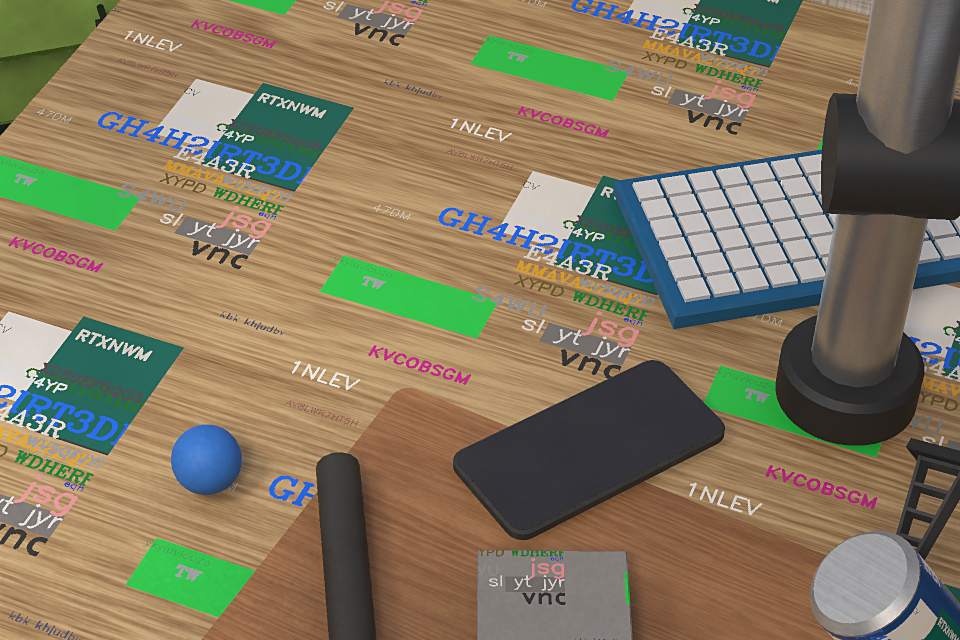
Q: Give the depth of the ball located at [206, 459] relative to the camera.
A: 1.17m.
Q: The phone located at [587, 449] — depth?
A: 1.21m.
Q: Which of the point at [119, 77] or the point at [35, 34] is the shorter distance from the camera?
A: The point at [119, 77].
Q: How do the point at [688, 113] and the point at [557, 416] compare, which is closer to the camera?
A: The point at [557, 416].
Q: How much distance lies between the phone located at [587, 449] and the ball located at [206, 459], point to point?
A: 0.22m.
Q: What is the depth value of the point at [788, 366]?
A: 1.23m.
